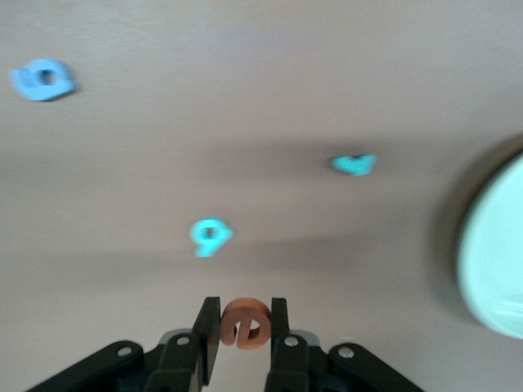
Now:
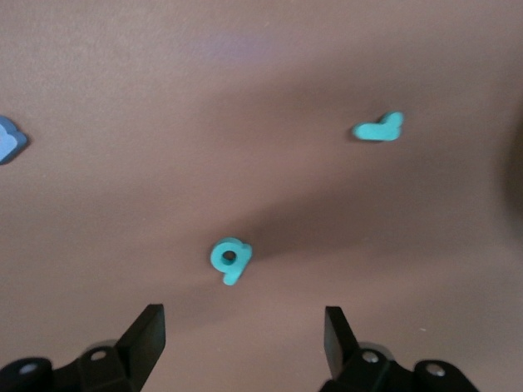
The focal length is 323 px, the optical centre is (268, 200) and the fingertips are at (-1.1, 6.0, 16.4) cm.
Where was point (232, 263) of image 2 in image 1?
[210, 239]
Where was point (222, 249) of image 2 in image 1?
[205, 225]
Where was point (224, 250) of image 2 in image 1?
[207, 226]
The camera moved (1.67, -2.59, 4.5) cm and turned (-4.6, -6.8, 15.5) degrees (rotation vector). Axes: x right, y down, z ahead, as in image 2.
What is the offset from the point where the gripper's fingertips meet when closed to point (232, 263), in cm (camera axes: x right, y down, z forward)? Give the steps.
Same point in image 1: (210, 239)
Lens distortion: small
Corrected for the turn = (210, 239) rotated by (4.6, 6.8, -15.5) degrees = (258, 222)
Parallax in y = 222 - 263 = -41 px
Pixels from centre = 222 - 200 = 22 px
Depth = (focal length · move down - pixels from centre · move ahead) / parallax = (323 · (-2.59) - 22 · 4.5) / (-41) = (-836.57 - 99) / (-41) = -935.57 / (-41) = 22.8 cm
Right of the camera = (x - centre x) · depth / focal length = (232 - 268) · 22.8 / 323 = -2.5 cm
Down from the camera = (y - centre y) · depth / focal length = (263 - 200) · 22.8 / 323 = 4.4 cm
Offset = (right, down, depth) - fingertips = (-2.5, 4.4, 22.8) - (-1.1, 6.0, 16.4) = (-1.4, -1.6, 6.4) cm
Would the fingertips close on that exact spot? no
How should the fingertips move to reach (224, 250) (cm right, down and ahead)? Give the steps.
Same point in image 1: (207, 226)
Lens distortion: small
Corrected for the turn = (207, 226) rotated by (4.6, 6.8, -15.5) degrees = (251, 210)
Parallax in y = 210 - 250 = -40 px
Pixels from centre = 210 - 200 = 10 px
Depth = (focal length · move down - pixels from centre · move ahead) / parallax = (323 · (-2.59) - 10 · 4.5) / (-40) = (-836.57 - 45) / (-40) = -881.57 / (-40) = 22.0 cm
Right of the camera = (x - centre x) · depth / focal length = (224 - 268) · 22.0 / 323 = -3.0 cm
Down from the camera = (y - centre y) · depth / focal length = (250 - 200) · 22.0 / 323 = 3.4 cm
Offset = (right, down, depth) - fingertips = (-3.0, 3.4, 22.0) - (-1.1, 6.0, 16.4) = (-1.9, -2.6, 5.6) cm
Would the fingertips close on that exact spot? no
